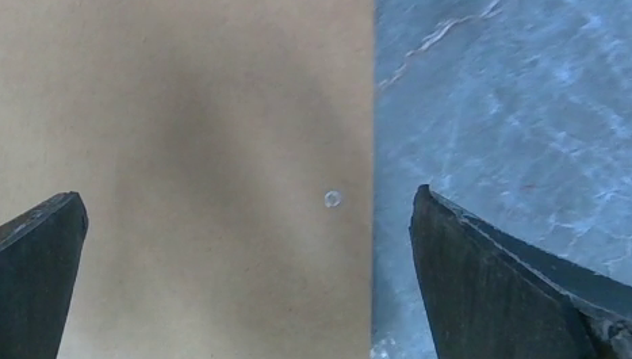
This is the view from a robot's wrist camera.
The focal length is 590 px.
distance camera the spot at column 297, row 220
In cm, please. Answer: 18.5
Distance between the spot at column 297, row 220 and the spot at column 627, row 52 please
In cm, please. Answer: 12.2
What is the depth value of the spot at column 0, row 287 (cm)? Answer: 9.5
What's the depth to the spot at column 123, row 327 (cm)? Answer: 17.6
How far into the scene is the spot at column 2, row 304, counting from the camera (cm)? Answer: 9.6
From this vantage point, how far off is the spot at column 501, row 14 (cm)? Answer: 19.4
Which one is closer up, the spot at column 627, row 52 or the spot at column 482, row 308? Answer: spot at column 482, row 308
